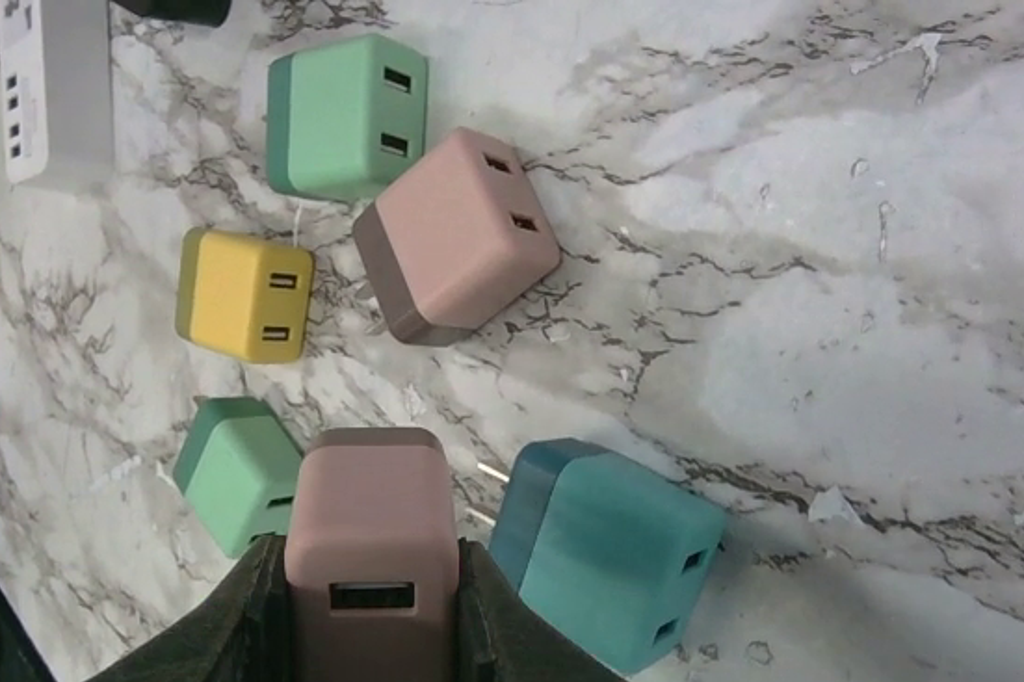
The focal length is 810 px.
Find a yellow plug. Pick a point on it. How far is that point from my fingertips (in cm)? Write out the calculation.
Where the fingertips would meet: pixel (379, 553), depth ≈ 14.9 cm
Yellow plug: pixel (248, 274), depth ≈ 26.5 cm
Ahead = object depth - fingertip depth = 26.5 - 14.9 = 11.6 cm
Right of the fingertips ≈ -4.7 cm
Down from the fingertips ≈ -7.7 cm
Straight-line distance = √(ahead² + right² + down²) = √(11.6² + (-4.7)² + (-7.7)²) = 14.7 cm
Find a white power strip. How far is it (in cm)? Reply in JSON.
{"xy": [56, 84], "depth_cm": 35.4}
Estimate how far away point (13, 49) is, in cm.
36.9
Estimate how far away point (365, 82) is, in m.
0.223
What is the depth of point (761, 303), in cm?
17.8
